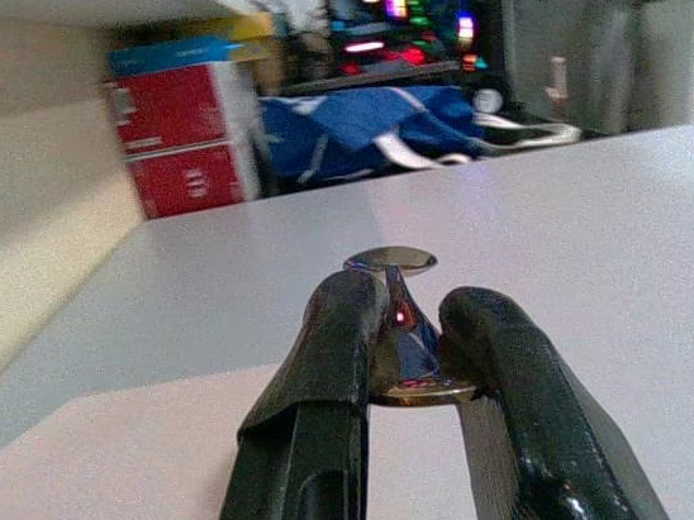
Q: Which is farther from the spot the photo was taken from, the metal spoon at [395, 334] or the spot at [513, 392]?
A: metal spoon at [395, 334]
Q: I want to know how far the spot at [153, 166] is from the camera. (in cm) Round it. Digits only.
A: 76
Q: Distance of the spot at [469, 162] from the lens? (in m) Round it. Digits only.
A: 0.76
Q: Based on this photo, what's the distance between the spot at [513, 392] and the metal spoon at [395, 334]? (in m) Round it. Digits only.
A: 0.04
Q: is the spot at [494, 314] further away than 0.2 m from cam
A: No
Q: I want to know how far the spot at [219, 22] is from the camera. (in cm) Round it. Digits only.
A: 84
